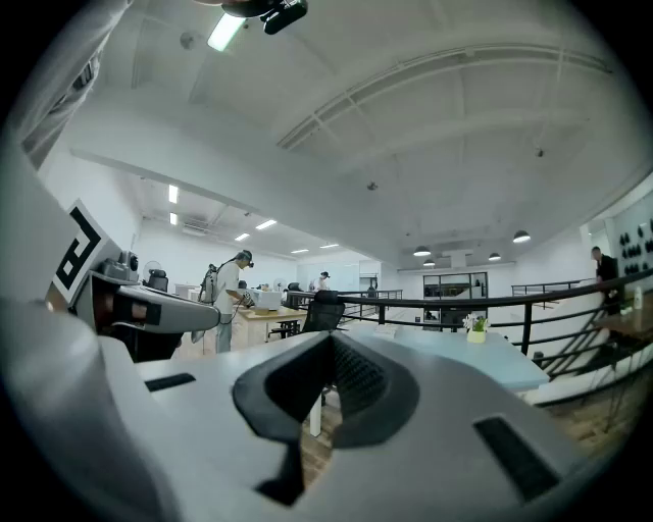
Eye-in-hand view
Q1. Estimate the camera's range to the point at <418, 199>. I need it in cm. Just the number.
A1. 350

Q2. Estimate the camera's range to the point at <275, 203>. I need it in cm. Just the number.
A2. 224

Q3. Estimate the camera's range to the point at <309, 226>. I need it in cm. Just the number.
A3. 280

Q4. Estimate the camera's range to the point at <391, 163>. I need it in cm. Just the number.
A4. 265

